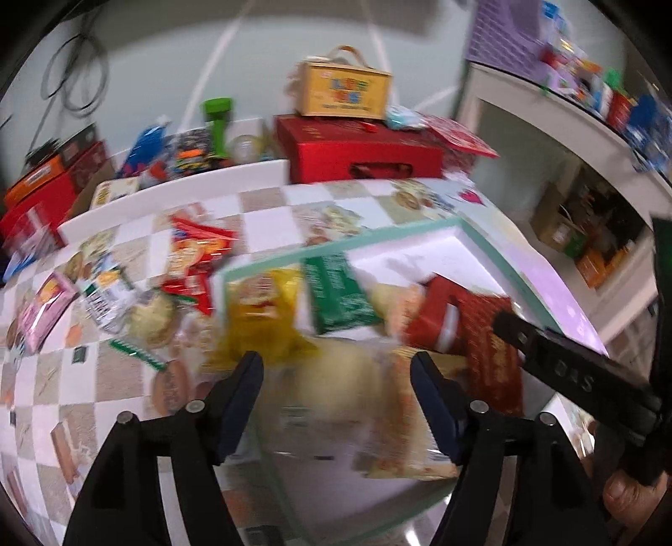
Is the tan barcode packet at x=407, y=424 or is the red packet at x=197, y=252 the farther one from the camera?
The red packet is deeper.
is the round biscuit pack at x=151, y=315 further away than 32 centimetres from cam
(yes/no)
No.
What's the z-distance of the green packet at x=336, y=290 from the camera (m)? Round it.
0.21 metres or so.
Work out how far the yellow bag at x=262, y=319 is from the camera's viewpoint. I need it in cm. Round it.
15 centimetres, roughly.
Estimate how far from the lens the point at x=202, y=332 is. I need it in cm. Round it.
Looks like 20 centimetres.
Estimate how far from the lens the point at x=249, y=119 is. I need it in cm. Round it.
Maybe 51 centimetres.
